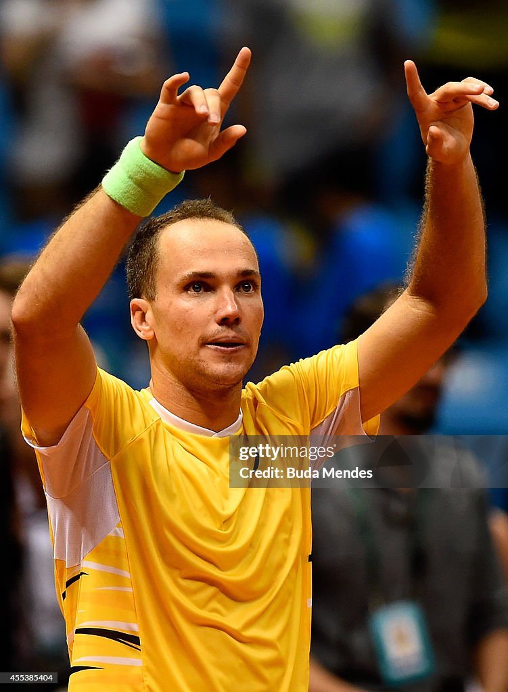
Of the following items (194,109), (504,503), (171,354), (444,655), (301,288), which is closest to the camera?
(194,109)

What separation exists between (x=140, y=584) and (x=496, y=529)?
12.3ft

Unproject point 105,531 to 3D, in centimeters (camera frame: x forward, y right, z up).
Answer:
(519, -38, -47)

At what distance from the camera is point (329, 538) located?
24.9ft

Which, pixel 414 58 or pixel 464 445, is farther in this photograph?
pixel 414 58

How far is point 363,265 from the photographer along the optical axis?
1134 cm

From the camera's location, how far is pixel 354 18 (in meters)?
13.2

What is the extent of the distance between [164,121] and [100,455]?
1038 mm

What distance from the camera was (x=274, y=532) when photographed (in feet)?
17.5

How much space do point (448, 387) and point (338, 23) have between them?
306 centimetres

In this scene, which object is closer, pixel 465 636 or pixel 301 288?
pixel 465 636

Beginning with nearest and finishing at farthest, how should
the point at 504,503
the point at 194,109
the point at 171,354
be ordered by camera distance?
the point at 194,109 → the point at 171,354 → the point at 504,503

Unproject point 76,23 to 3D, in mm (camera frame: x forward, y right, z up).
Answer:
(12352, -1072, 1949)

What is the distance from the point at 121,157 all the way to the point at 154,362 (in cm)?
107

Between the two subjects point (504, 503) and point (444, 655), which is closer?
point (444, 655)

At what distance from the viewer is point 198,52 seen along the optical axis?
43.2ft

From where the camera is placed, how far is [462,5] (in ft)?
44.2

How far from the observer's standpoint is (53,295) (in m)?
4.55

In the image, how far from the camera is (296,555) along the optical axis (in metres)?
5.42

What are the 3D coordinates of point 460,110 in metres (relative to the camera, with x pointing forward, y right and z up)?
(5.40, 0.55, 0.62)

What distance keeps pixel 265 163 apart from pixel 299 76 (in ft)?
1.92

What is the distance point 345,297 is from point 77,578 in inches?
240

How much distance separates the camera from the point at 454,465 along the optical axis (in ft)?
26.7
